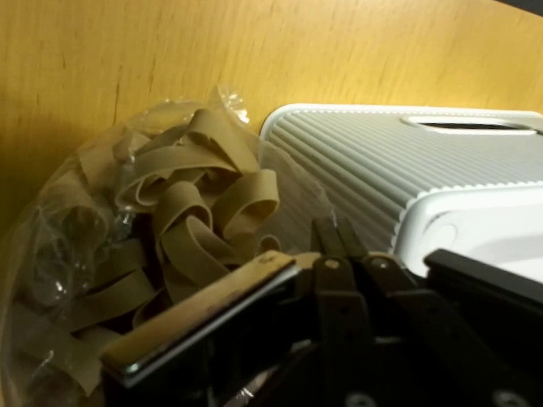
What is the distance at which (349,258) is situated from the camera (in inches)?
5.32

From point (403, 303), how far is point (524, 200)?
0.402ft

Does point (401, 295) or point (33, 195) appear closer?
point (401, 295)

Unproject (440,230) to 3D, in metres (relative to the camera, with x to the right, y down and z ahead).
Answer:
(0.071, 0.011, 0.176)

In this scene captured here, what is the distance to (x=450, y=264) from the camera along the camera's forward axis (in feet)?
0.404

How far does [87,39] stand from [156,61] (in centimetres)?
4.1

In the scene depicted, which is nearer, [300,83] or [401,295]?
[401,295]

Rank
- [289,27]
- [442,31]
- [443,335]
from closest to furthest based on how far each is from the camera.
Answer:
[443,335]
[289,27]
[442,31]

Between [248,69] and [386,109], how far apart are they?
0.115m

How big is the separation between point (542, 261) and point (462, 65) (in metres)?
0.185

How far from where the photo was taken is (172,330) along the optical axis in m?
0.093

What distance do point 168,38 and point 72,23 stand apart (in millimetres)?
54

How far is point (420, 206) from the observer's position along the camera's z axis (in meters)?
0.172

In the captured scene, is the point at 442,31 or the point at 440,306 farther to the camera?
the point at 442,31

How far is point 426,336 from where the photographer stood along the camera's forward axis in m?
0.088

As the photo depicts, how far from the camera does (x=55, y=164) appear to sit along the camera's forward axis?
0.262m

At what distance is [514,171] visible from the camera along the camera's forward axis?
8.22 inches

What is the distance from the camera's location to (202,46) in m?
0.266

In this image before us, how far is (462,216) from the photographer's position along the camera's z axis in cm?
17.8

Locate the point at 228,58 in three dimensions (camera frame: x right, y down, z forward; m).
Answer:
(-0.028, -0.096, 0.274)

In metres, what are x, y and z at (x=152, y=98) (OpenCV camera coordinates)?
(-0.077, -0.068, 0.267)

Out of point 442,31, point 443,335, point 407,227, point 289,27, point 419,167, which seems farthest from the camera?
point 442,31
